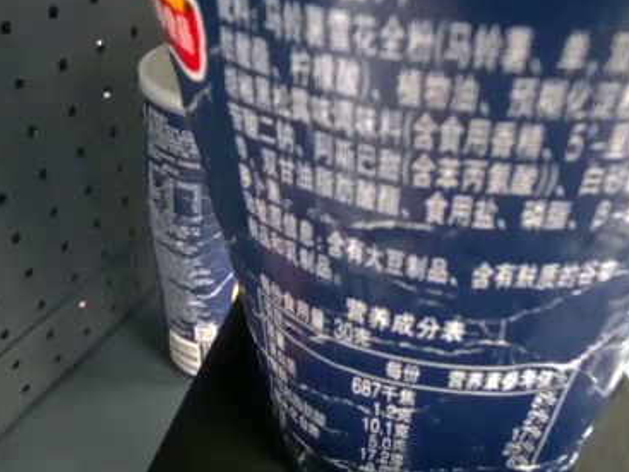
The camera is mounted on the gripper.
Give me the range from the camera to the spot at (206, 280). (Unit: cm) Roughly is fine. about 29 centimeters
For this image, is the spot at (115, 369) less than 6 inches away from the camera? nope
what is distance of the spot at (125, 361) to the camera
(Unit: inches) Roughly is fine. about 15 inches
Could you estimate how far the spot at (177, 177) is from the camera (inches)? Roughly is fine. about 10 inches
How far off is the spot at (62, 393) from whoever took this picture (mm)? about 345 millimeters
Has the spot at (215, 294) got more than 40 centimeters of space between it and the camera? nope
